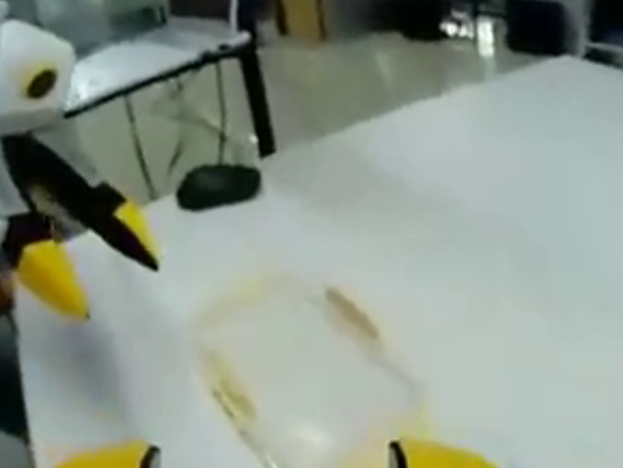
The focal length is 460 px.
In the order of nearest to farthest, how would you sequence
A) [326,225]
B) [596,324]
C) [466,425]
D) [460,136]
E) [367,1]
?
[466,425], [596,324], [326,225], [460,136], [367,1]

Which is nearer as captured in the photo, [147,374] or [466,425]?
[466,425]

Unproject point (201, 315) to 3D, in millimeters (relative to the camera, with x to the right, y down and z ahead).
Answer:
(-89, 67, 361)

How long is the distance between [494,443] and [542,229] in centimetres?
23.6

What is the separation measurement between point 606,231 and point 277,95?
3171 millimetres

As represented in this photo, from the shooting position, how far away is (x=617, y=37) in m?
1.855

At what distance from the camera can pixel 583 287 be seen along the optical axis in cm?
33.2

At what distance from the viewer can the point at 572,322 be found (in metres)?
0.306

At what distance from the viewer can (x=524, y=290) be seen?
1.121ft

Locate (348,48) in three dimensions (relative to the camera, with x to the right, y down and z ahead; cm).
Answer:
(40.4, -190.1, 443.0)

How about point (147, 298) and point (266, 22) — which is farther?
point (266, 22)

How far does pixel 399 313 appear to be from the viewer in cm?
34.0

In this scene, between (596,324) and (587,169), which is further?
(587,169)

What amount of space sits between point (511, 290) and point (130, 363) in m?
0.307

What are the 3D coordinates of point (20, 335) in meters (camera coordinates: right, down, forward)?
(-0.267, 0.096, 0.354)

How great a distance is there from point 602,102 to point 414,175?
0.465 metres

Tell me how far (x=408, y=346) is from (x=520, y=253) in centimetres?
14.9

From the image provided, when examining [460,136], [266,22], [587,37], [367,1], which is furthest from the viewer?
[266,22]

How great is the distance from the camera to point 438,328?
323 millimetres

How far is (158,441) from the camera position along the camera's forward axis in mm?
264

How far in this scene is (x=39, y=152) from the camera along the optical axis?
26.3cm

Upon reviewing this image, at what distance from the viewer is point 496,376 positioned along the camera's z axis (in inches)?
11.01

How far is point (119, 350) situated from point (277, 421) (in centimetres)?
14.7
